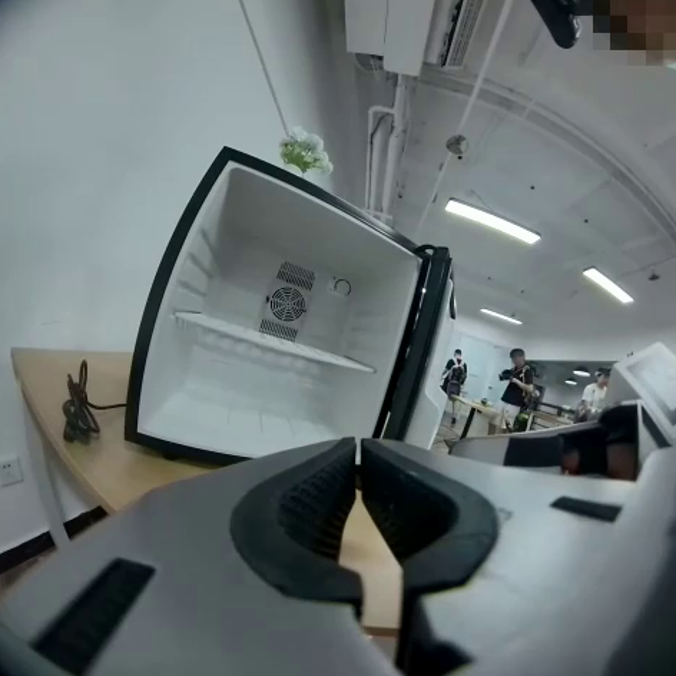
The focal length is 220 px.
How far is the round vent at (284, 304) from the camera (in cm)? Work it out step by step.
True size ≈ 8.3 cm
Endpoints: (272, 311), (302, 296)
Size in the image = √((302 − 272)² + (311 − 296)²) = 34 px
Distance from the camera = focal length × true size / size in the image = 220 × 8.3 / 34 = 53.7 cm
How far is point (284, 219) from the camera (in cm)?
37.1
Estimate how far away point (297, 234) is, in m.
0.411
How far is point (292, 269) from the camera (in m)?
0.510
